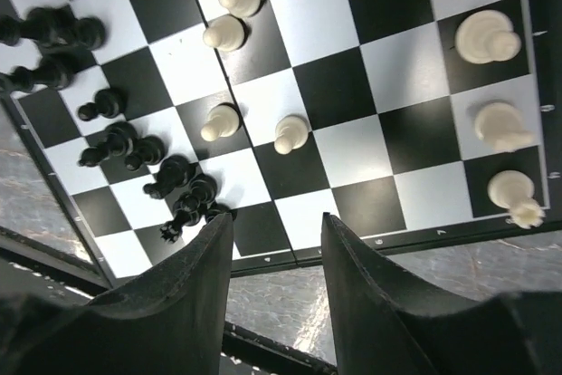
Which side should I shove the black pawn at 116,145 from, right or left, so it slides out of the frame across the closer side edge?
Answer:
right
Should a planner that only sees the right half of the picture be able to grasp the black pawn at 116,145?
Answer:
no
